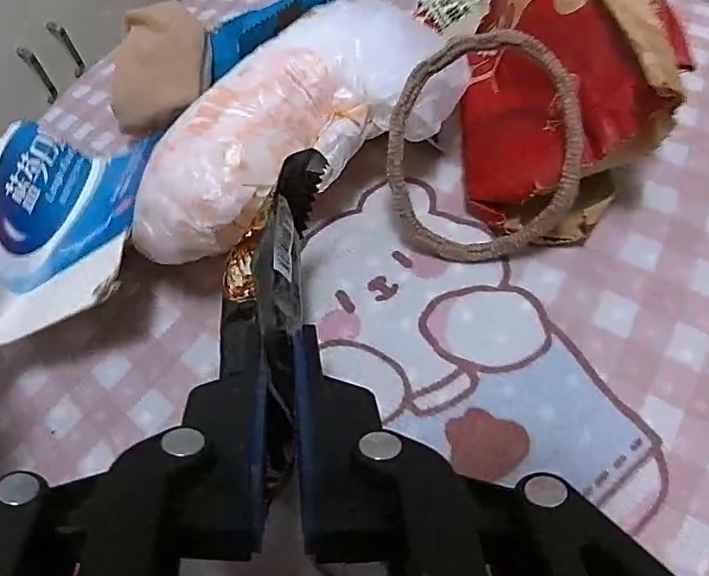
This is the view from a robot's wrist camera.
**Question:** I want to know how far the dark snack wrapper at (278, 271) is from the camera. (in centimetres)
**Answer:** 13.1 centimetres

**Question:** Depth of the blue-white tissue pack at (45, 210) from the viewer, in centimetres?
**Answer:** 15.7 centimetres

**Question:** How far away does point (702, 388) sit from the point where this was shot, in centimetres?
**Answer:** 11.9 centimetres

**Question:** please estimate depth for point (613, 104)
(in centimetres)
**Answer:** 12.9 centimetres

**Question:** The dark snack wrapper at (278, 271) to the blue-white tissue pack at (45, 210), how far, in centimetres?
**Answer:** 9.1 centimetres

